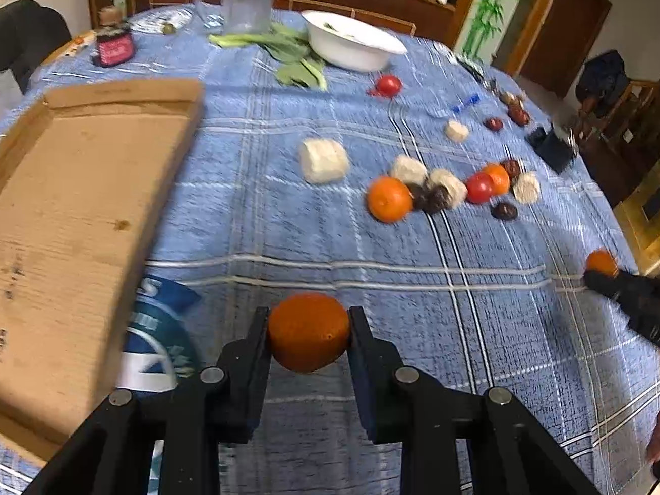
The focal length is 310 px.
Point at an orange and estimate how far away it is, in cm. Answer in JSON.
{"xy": [309, 326], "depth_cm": 9.9}
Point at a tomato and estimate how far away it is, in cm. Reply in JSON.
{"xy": [480, 185], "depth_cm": 24.9}
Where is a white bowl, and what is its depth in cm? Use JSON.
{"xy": [351, 44], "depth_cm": 33.0}
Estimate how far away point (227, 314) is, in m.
0.17
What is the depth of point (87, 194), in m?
0.20
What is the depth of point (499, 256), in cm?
23.2
